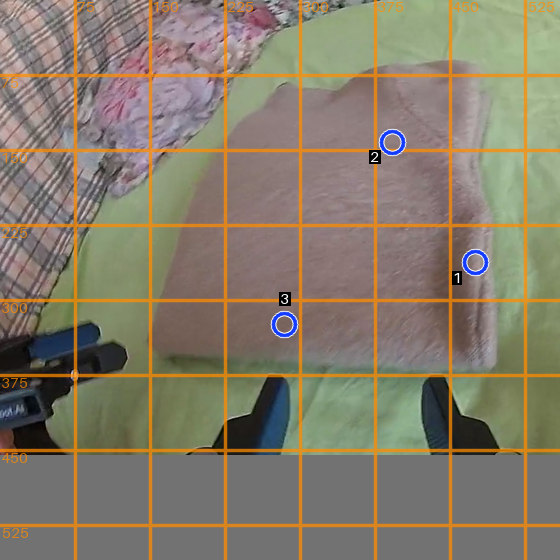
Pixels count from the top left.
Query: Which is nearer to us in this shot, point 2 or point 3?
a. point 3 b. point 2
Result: a.
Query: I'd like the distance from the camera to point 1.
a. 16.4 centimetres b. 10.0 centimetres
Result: a.
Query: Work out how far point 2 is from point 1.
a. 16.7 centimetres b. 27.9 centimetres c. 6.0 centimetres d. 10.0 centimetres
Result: d.
